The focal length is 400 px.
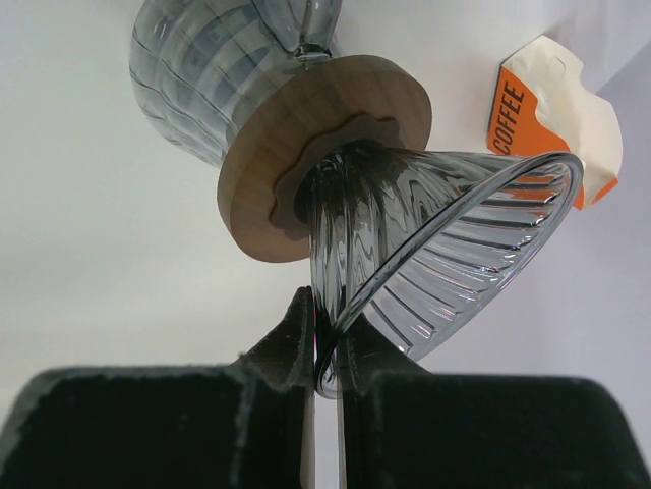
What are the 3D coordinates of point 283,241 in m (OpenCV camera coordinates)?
(-0.022, -0.002, 0.184)

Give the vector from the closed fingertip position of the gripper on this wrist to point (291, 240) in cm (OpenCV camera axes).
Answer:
(-1.7, -2.0, 3.7)

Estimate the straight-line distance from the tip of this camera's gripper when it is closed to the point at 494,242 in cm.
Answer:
7.0

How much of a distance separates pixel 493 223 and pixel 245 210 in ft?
0.318

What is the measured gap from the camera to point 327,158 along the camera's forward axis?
0.503 feet

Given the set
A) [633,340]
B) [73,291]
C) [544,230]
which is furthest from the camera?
[633,340]

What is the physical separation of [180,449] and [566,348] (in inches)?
25.81

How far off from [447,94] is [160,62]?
10.48 inches

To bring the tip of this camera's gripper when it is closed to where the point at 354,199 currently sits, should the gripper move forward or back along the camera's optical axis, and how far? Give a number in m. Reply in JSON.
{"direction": "back", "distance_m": 0.019}

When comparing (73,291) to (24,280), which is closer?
(24,280)

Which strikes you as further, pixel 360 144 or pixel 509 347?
pixel 509 347

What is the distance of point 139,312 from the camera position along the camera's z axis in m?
0.338

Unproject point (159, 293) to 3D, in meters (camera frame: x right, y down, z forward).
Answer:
(-0.145, 0.039, 0.335)

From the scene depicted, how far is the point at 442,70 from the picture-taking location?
0.336m

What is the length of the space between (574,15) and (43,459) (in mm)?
508

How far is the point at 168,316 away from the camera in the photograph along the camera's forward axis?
367mm

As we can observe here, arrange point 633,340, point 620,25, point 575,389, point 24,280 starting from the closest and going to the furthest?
point 575,389
point 24,280
point 620,25
point 633,340

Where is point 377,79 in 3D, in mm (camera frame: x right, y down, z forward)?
(17, -60, 144)

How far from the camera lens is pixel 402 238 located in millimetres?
106

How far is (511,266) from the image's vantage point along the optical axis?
162 mm

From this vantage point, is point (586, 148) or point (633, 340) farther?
point (633, 340)

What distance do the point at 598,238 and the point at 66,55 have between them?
642 mm

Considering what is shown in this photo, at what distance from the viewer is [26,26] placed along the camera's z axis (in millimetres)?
162

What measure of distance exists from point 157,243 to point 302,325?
0.228 m

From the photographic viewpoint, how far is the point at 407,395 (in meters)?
0.033

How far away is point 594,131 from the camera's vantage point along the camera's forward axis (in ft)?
1.304

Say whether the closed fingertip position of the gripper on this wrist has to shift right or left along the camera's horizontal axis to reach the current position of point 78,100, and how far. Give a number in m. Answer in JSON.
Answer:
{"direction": "left", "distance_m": 0.122}
